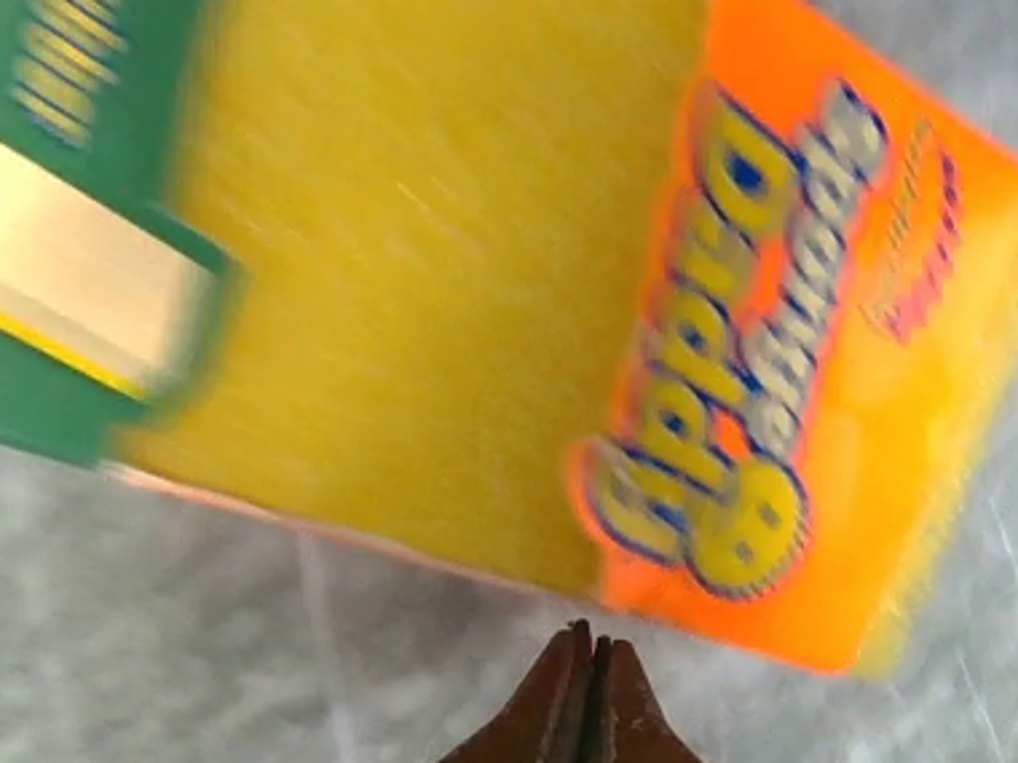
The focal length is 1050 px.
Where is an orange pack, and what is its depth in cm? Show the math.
Position in the image: (847, 255)
Opposite edges: (726, 642), (898, 70)
Apparent size = sqrt((898 - 726)^2 + (642 - 70)^2) = 597 px
True size: about 7.0 cm
Distance = focal length * true size / apparent size = 1050 * 7.0 / 597 = 12.3 cm
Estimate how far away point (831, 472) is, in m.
0.129
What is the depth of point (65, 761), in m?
0.160
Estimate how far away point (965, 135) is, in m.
0.126
